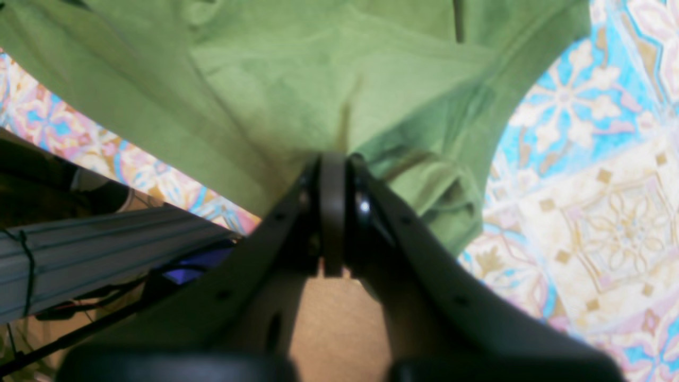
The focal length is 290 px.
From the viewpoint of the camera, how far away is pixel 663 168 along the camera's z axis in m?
0.16

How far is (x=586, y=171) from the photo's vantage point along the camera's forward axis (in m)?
0.17

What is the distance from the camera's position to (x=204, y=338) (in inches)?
1.84

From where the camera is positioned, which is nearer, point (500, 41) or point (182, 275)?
point (500, 41)

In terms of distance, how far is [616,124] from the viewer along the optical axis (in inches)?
6.54

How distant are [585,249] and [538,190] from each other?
4.4 cm

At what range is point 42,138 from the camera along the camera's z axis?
248 mm

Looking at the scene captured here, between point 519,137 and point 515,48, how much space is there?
0.167 ft

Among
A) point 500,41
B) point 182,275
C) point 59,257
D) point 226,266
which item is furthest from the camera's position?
point 182,275

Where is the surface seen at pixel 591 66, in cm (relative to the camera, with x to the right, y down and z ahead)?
(14.6, -7.3, 16.7)

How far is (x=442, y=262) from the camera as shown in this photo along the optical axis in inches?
2.59

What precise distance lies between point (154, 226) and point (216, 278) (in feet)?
1.27

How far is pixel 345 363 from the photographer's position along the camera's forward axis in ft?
3.14

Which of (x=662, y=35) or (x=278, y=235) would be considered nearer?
(x=278, y=235)

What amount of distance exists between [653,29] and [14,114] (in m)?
0.48

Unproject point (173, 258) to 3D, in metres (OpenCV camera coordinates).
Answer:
(-0.236, 0.094, 0.409)

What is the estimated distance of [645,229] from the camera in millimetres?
165

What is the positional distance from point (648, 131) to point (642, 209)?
45mm

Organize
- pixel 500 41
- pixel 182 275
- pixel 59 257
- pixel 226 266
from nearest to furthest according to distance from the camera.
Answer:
pixel 226 266 < pixel 500 41 < pixel 59 257 < pixel 182 275

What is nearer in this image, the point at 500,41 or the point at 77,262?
the point at 500,41

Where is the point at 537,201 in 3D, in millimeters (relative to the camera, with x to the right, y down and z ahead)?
(120, 6, 177)

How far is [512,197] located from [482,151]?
0.04 meters

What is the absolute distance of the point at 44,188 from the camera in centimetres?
81.4
